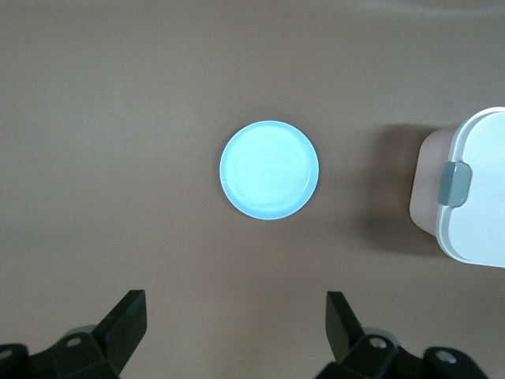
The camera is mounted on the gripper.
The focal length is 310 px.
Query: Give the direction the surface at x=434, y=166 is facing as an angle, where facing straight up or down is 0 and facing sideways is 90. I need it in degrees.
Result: 81
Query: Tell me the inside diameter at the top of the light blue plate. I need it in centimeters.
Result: 17.1
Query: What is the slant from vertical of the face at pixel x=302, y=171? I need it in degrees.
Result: 81
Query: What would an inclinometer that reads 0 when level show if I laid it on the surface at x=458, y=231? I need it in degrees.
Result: 6
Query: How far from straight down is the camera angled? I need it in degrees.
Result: 7
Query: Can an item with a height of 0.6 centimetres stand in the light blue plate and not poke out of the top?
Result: yes
